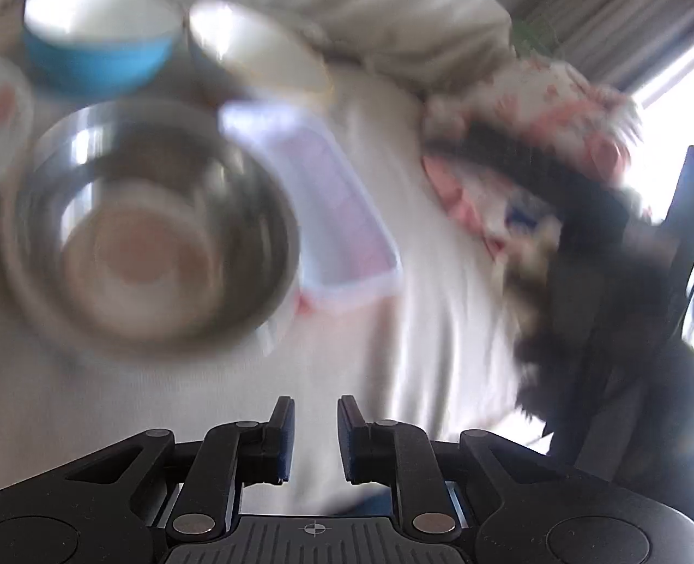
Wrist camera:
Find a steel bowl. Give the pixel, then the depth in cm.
(149, 225), 24.3 centimeters
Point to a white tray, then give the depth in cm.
(339, 209), 35.0 centimeters
